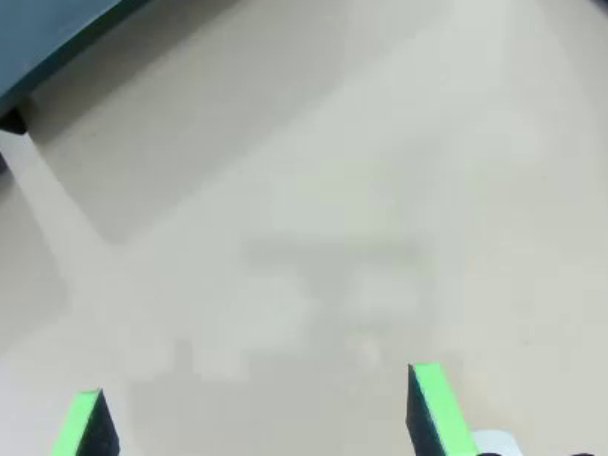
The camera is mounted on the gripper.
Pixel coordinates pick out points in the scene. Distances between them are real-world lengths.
measured distance the spot at pixel x=526, y=245 to the spot at pixel x=406, y=292: 63 millimetres
measured distance the spot at pixel x=140, y=240 to the spot at pixel x=209, y=383: 76 millimetres
measured distance the spot at pixel x=54, y=54 to the spot at pixel x=488, y=312: 223 millimetres
depth at the spot at pixel x=526, y=245: 243 millimetres
the spot at pixel x=406, y=292 distance to camera: 243 millimetres
farther from lens, the spot at pixel x=145, y=410 or the spot at pixel x=54, y=54: The spot at pixel x=145, y=410
